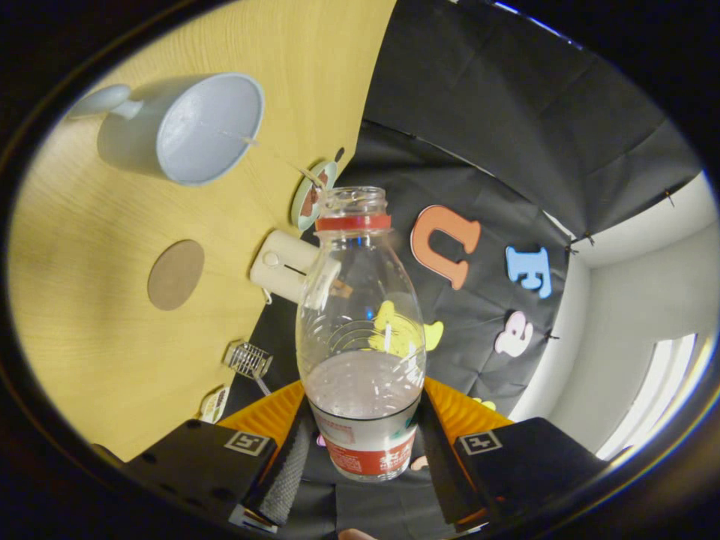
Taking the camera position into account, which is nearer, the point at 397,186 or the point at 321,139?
the point at 321,139

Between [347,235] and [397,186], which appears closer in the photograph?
[347,235]

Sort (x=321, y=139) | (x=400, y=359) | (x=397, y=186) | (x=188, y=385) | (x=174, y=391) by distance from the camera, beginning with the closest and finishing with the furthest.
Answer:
(x=400, y=359) → (x=174, y=391) → (x=188, y=385) → (x=321, y=139) → (x=397, y=186)

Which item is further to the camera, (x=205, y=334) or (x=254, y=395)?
(x=254, y=395)

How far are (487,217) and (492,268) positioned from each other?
276mm

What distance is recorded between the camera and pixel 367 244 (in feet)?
0.324

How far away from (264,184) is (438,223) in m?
0.757

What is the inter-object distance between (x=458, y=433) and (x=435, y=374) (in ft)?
3.127

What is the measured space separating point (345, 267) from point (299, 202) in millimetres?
456

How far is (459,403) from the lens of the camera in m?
0.094

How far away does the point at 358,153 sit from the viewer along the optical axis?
91.5cm

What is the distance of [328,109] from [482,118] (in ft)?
2.453

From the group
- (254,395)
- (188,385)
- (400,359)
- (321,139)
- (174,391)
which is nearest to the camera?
(400,359)

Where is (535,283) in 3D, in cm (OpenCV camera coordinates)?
(94.9, 7.1, 108.4)

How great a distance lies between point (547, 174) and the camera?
87.5 centimetres

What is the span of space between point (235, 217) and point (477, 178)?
1.102m

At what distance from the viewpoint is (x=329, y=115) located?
441mm

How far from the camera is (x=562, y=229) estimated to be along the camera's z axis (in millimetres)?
1167

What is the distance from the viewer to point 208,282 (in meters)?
0.342

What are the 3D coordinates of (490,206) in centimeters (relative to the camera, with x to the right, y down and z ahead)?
(62.8, -35.8, 103.3)

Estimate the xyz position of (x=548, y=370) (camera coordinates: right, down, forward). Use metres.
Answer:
(1.274, 0.760, 1.155)

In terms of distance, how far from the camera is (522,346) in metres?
1.013

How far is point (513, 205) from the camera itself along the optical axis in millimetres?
1062
